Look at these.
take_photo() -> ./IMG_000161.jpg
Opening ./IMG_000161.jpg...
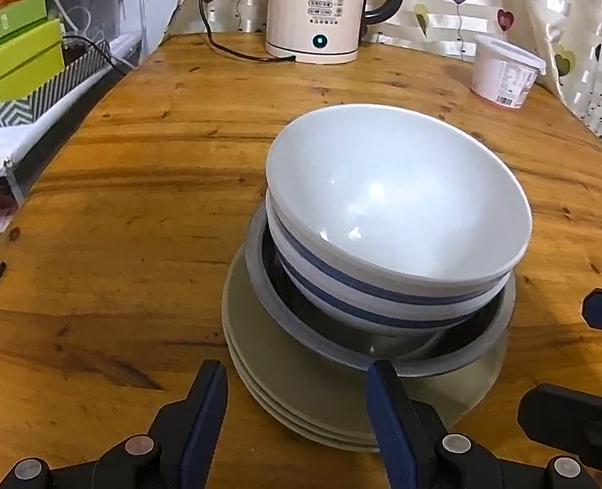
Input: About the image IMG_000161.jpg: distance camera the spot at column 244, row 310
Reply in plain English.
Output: Depth: 17.8 centimeters.
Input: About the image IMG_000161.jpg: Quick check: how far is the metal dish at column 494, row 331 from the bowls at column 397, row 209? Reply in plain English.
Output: Just about 7.7 centimeters.
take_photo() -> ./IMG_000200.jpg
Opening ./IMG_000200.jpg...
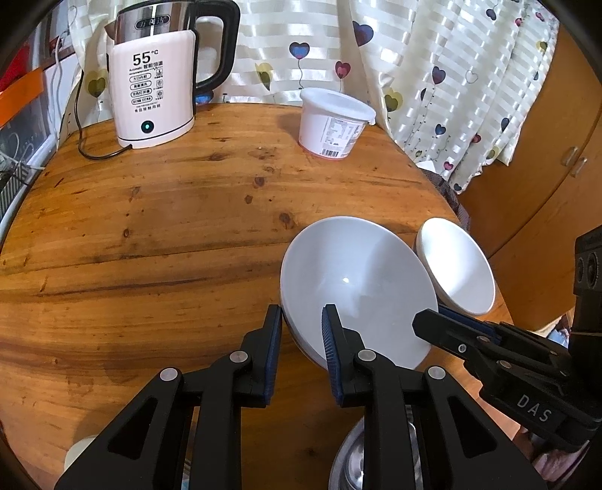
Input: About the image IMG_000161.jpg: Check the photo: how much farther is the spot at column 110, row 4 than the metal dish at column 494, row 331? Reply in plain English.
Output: 42.3 centimeters, approximately.
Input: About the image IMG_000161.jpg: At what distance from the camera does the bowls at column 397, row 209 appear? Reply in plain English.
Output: 18.9 centimeters or so.
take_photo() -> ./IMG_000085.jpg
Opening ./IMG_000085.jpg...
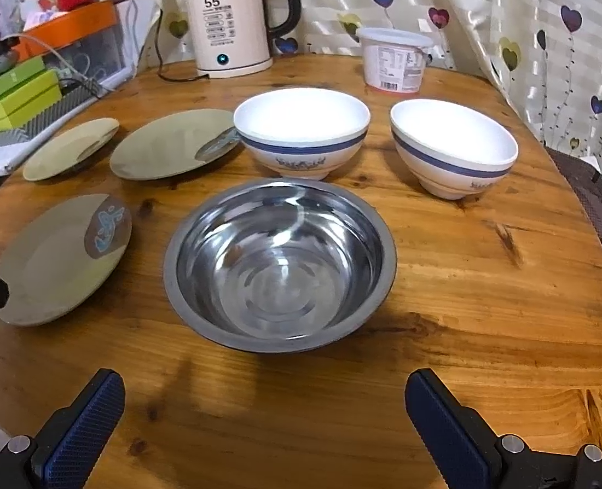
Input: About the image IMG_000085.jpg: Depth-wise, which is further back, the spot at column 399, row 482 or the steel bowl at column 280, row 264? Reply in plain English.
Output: The steel bowl at column 280, row 264.
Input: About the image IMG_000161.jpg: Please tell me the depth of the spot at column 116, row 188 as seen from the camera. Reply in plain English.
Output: Depth: 28.4 centimeters.
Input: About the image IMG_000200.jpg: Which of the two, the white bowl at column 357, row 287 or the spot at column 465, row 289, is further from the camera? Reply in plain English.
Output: I think the spot at column 465, row 289.
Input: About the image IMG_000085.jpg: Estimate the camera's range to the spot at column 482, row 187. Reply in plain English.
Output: Somewhere near 23.1 centimeters.
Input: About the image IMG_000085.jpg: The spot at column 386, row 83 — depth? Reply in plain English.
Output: It's about 44.1 centimeters away.
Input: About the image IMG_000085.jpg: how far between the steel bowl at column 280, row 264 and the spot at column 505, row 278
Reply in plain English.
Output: Looks like 16.3 centimeters.
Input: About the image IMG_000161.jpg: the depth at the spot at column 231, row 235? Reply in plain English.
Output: It's 25.6 centimeters away.
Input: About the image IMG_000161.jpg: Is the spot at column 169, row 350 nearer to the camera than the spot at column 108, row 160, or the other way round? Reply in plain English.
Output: The spot at column 169, row 350 is nearer.
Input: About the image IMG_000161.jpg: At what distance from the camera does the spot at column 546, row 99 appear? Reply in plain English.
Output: Around 59.2 centimeters.
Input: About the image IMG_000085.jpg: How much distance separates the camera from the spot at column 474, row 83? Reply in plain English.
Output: Depth: 53.3 centimeters.
